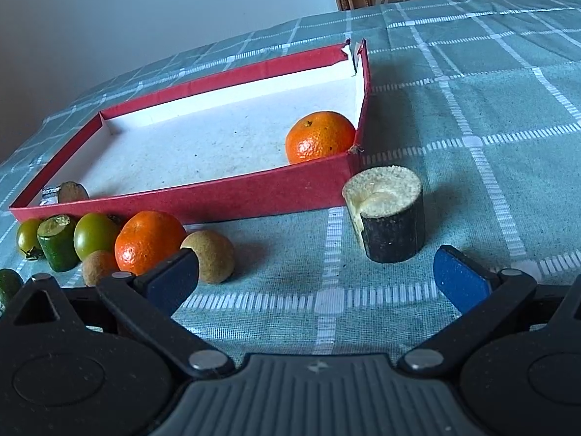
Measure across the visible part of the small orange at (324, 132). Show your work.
True size ~ 4.0 cm
Opposite edges: (285, 142), (353, 126)
Size in pixels = sqrt((353 - 285)**2 + (142 - 126)**2) = 70 px
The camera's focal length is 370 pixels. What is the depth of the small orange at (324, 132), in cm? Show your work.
Distance from the camera = focal length * true size / size in pixels = 370 * 4.0 / 70 = 21.1 cm
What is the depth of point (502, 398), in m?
0.042
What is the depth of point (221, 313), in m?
0.158
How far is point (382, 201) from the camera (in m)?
0.151
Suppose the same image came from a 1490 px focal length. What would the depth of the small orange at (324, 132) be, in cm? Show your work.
Distance from the camera = focal length * true size / size in pixels = 1490 * 4.0 / 70 = 85.1 cm
